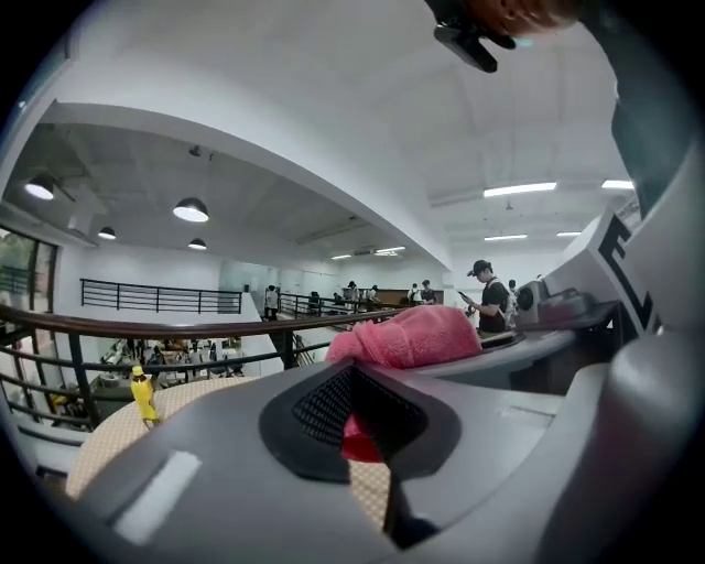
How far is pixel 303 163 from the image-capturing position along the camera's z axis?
1.222 meters

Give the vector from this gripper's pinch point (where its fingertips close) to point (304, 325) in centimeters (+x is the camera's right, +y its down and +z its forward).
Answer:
(-37.7, 31.2, 113.2)

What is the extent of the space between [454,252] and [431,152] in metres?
4.730

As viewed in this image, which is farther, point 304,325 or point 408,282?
point 408,282

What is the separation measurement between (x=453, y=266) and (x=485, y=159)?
452.9 centimetres

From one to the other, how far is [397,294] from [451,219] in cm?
362.7

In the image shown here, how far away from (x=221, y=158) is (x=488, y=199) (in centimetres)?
644.1

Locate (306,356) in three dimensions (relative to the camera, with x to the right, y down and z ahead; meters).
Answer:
(-1.571, 2.708, 5.368)

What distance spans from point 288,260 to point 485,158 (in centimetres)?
759.8

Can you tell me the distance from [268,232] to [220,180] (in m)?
3.394

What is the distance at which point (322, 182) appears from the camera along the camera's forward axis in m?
1.423

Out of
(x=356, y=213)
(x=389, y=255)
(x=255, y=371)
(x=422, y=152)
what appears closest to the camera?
(x=356, y=213)

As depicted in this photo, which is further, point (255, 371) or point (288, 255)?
point (288, 255)

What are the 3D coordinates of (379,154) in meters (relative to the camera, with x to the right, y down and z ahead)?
(0.440, -1.989, 2.279)

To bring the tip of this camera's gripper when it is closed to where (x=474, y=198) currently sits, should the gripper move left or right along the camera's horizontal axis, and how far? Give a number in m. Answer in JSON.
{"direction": "right", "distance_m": 3.154}

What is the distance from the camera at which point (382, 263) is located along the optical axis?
729.9 centimetres

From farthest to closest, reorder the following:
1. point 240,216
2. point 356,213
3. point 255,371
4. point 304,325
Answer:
point 240,216 → point 255,371 → point 356,213 → point 304,325

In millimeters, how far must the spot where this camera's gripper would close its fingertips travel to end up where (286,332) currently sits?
1193

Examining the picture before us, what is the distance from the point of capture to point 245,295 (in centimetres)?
598.5

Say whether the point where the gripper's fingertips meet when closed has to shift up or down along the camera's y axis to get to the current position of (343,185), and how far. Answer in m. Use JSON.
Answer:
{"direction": "up", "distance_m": 1.018}

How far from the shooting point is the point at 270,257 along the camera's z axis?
6.669 metres

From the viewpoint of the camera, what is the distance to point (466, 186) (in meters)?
3.346

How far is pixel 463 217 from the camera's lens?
179.06 inches

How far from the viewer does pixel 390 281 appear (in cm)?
710.2

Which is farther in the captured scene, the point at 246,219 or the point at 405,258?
the point at 405,258

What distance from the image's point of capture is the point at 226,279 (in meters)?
5.827

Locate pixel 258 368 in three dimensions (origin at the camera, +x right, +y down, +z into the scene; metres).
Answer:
(-2.637, 2.535, 3.988)
